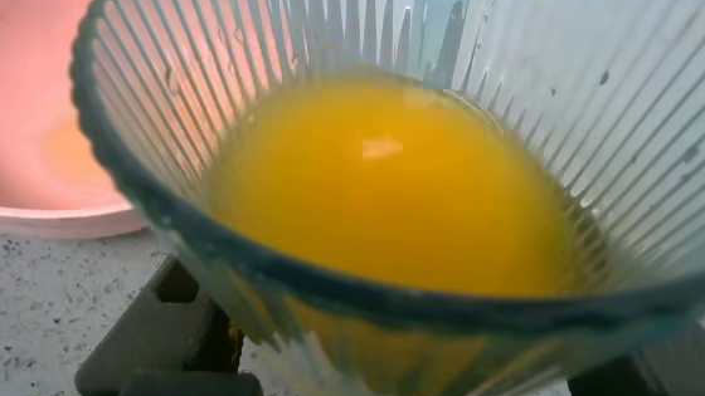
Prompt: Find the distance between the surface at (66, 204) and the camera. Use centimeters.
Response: 19.5

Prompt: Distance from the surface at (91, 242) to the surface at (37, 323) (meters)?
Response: 0.040

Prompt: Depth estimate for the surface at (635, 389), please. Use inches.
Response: 2.5

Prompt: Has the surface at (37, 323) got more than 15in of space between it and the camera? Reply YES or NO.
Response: NO

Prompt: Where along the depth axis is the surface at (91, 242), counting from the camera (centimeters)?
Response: 19.4

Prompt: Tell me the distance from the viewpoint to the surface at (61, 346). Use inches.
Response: 6.7

